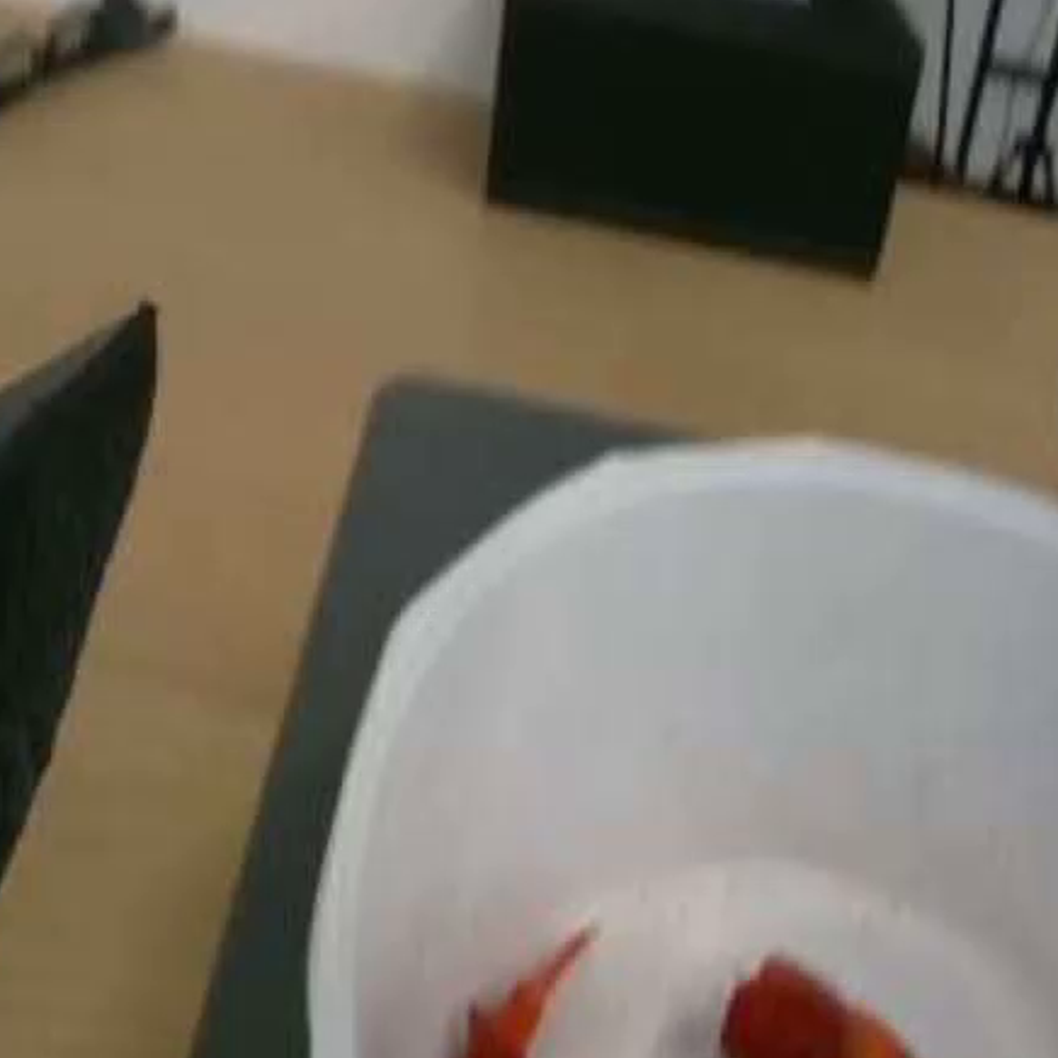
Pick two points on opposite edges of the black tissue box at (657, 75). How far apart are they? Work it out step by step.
True span ≈ 19.4 cm
Endpoints: (501, 45), (908, 124)
Span in pixels = √((908 − 501)² + (124 − 45)²) = 415 px
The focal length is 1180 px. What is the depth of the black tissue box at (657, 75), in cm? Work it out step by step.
Depth = focal length × true span ÷ span in pixels = 1180 × 19.4 ÷ 415 = 55.2 cm
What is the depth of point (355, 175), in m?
0.60
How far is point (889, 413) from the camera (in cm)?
50.7
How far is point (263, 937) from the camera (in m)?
0.29
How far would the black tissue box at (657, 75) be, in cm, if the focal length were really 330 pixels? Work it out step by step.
Depth = focal length × true span ÷ span in pixels = 330 × 19.4 ÷ 415 = 15.4 cm
